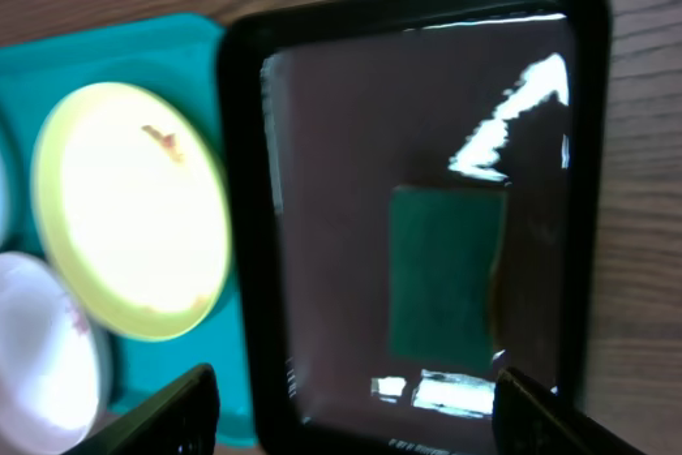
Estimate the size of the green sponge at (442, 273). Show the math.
Physical size ≈ 9.2 cm
Opposite edges: (434, 361), (450, 189)
Size in the image = sqrt((450 - 434)^2 + (361 - 189)^2) = 173 px
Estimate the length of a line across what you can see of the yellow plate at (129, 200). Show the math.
Physical size ≈ 18.8 cm
Opposite edges: (119, 84), (142, 337)
Size in the image = sqrt((142 - 119)^2 + (337 - 84)^2) = 254 px
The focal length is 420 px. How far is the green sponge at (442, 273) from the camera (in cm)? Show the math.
Distance from the camera = focal length * physical size / size in the image = 420 * 9.2 / 173 = 22.3 cm
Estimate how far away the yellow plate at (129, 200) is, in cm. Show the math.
Distance from the camera = focal length * physical size / size in the image = 420 * 18.8 / 254 = 31.1 cm
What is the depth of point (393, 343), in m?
0.233
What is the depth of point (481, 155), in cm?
22.1
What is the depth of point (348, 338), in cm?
27.6
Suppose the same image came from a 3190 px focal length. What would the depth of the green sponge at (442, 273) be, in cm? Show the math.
Distance from the camera = focal length * physical size / size in the image = 3190 * 9.2 / 173 = 169.6 cm
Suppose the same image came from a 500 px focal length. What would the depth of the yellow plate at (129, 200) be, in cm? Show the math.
Distance from the camera = focal length * physical size / size in the image = 500 * 18.8 / 254 = 37.0 cm
